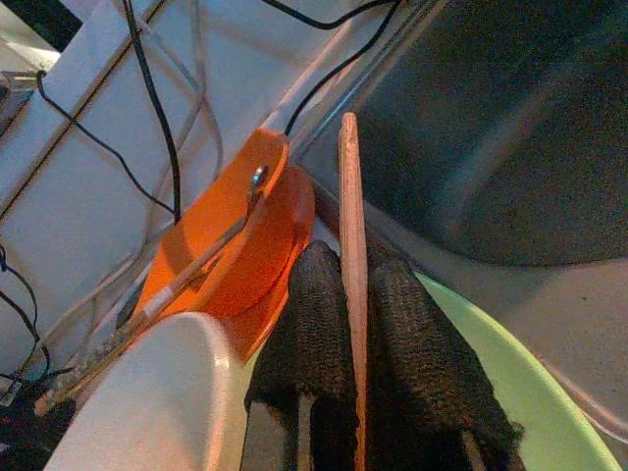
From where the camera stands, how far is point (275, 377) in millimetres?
62

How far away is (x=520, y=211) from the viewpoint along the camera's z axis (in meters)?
0.385

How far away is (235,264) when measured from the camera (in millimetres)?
232

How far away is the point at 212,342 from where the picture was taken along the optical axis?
16.0 cm

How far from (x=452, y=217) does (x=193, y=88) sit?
304 mm

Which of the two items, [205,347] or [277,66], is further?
[277,66]

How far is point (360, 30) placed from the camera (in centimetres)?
44.3

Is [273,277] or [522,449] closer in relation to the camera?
[522,449]

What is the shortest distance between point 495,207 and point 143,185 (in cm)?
37.9

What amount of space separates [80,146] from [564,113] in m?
0.503

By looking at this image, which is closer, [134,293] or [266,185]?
[266,185]

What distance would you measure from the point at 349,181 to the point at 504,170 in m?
0.370

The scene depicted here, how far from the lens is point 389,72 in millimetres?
396

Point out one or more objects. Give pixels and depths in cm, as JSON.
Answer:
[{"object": "thin wooden stick", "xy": [352, 285], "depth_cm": 8.2}]

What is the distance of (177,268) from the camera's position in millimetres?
361

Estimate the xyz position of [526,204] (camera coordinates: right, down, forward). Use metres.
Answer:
(0.204, -0.030, 0.385)

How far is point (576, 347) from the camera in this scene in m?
0.127

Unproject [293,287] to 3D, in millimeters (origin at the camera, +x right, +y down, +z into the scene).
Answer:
(-4, 10, 80)
